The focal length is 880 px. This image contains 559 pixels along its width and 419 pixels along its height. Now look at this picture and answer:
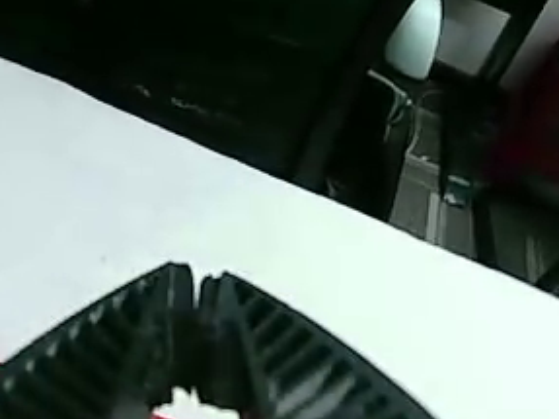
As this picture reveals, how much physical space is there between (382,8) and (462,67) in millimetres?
1387

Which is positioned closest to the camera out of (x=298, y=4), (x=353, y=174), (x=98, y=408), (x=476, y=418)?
(x=98, y=408)

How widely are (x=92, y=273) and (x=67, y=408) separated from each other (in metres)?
0.419

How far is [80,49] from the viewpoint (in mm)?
1000

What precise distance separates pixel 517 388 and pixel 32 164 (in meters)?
0.341

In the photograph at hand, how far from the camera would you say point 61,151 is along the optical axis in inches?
22.98

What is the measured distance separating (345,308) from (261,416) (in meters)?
0.467

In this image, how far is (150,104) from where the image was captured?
99.2 cm

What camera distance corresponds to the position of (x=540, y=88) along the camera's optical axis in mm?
2010

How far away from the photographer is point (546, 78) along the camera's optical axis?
201.6cm

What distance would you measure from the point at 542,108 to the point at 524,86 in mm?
100

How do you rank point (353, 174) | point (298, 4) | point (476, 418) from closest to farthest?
1. point (476, 418)
2. point (298, 4)
3. point (353, 174)

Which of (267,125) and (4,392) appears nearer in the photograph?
(4,392)

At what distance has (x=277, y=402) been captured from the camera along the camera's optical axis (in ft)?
0.339

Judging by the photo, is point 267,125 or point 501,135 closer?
point 267,125

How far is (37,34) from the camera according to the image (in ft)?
3.300

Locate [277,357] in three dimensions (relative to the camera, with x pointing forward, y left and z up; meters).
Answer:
(0.112, 0.000, -0.019)

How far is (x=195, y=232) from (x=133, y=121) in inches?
4.61

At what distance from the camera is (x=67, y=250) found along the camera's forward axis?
518mm

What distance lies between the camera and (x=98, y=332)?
11.5 cm

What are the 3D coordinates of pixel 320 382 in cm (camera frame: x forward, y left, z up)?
(10.7, -0.5, -2.1)

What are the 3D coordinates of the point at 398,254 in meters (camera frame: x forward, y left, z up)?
(0.630, -0.085, -0.032)

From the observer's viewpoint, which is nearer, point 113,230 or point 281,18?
point 113,230
